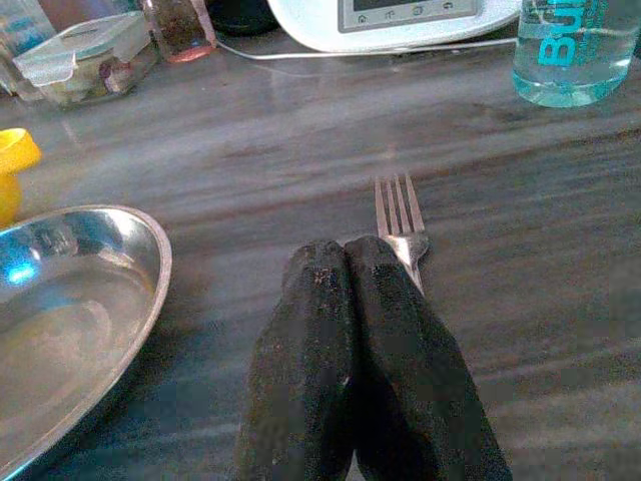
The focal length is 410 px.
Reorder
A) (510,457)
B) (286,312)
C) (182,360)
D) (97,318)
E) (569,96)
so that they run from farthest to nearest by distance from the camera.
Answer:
(569,96) → (97,318) → (182,360) → (510,457) → (286,312)

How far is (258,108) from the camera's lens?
13.84 inches

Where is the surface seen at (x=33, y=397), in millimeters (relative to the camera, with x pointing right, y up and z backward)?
(-120, -68, -166)

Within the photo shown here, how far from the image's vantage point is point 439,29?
33.3cm

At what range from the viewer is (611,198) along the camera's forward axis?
0.185 m

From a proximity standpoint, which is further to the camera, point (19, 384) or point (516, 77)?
point (516, 77)

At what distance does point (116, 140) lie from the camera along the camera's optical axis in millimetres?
362

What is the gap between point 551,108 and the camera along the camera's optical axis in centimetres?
25.3

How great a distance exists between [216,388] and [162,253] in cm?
6.3

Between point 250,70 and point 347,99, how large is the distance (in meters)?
0.157

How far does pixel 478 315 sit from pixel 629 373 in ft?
0.157

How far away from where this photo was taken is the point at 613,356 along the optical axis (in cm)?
13.0

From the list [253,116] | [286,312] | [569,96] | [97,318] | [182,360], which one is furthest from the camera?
[253,116]

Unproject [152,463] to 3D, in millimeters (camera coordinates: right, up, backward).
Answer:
(-57, -77, -135)

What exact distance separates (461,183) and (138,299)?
0.172 m

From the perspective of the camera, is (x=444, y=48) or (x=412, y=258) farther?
(x=444, y=48)

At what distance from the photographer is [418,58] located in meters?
0.362

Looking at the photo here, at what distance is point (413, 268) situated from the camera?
175 mm

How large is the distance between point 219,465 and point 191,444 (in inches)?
0.55

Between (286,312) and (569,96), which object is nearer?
(286,312)

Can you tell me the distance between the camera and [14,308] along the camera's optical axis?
20.6 cm

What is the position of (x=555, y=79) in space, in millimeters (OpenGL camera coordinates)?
(144, 96, -245)

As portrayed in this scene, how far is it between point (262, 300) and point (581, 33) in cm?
22.5
